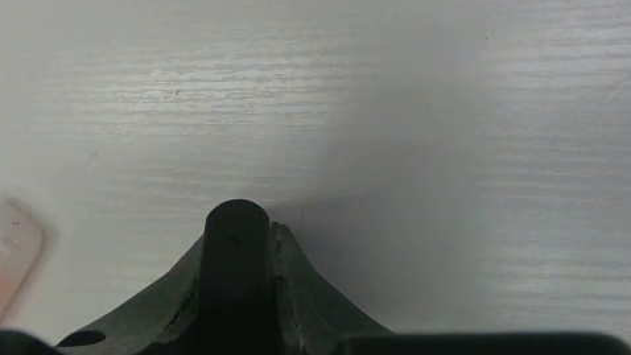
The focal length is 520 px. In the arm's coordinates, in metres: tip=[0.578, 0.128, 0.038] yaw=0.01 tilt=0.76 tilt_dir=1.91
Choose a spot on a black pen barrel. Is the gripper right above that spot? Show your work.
Black pen barrel: at (235, 287)
Going straight down, the gripper lands at: (251, 234)
Offset right in the image ~ 0.015 m, after correcting for the viewing angle (in raw pixels, the point is left of the landing spot)
Offset up in the image ~ 0.007 m, after correcting for the viewing angle (in raw pixels, the point is below the landing spot)
Image right, in the arm's axes = (cos(yaw), sin(yaw)) = (cos(0.01), sin(0.01)) = (1.000, 0.010)
Image up, in the arm's axes = (-sin(yaw), cos(yaw)) = (-0.010, 1.000)
Move = offset right * image right + offset up * image up = 0.015 * (1.000, 0.010) + 0.007 * (-0.010, 1.000) = (0.015, 0.007) m
New position = tip + move = (0.578, 0.128) + (0.015, 0.007) = (0.593, 0.135) m
Distance to move = sqrt(0.015**2 + 0.007**2) = 0.017 m
Lined up (within 0.02 m)? 0.017 < 0.02, so yes
